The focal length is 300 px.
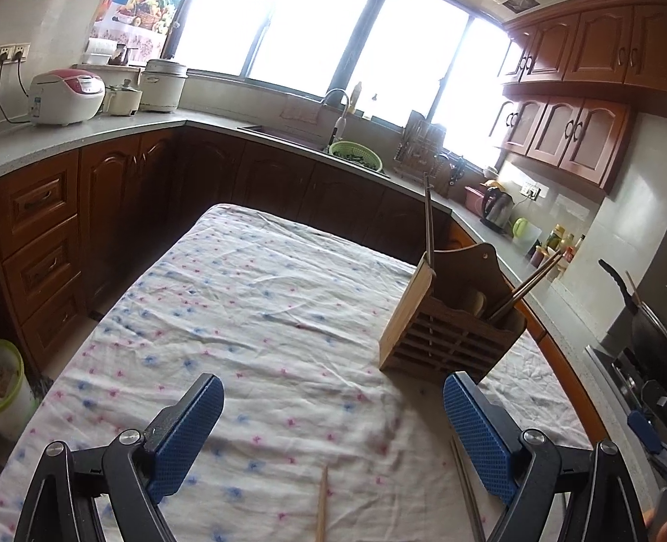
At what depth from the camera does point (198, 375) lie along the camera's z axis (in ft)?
0.841

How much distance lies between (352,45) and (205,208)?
149.1 centimetres

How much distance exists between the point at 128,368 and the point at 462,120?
2.344 metres

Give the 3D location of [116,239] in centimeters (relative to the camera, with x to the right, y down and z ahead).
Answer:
(-92.8, -15.4, 105.1)

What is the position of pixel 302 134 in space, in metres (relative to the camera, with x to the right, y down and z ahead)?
(-0.195, -0.871, 1.789)

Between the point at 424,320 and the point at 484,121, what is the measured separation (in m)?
2.150

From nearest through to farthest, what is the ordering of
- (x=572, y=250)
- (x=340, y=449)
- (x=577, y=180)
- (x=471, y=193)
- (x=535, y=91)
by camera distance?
(x=340, y=449) < (x=577, y=180) < (x=572, y=250) < (x=535, y=91) < (x=471, y=193)

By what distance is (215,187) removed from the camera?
142.0 cm

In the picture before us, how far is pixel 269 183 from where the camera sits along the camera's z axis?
141.5cm

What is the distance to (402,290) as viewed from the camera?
56.3 centimetres

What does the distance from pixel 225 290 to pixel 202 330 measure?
0.084 meters

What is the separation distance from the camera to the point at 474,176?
1.858 m

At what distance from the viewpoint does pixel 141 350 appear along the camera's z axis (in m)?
0.250

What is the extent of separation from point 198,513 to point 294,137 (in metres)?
1.871

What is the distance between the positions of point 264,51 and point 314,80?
44.5 centimetres

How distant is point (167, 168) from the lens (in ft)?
4.219

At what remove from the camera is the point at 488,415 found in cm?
7.8

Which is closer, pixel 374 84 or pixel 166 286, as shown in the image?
pixel 166 286

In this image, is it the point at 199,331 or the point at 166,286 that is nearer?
the point at 199,331

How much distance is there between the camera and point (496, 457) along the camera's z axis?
0.212 ft

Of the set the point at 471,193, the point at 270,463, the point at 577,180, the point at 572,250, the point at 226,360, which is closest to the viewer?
the point at 270,463

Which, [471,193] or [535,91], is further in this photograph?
[471,193]

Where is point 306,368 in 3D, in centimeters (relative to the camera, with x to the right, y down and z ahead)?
(-3.0, 10.6, 31.6)
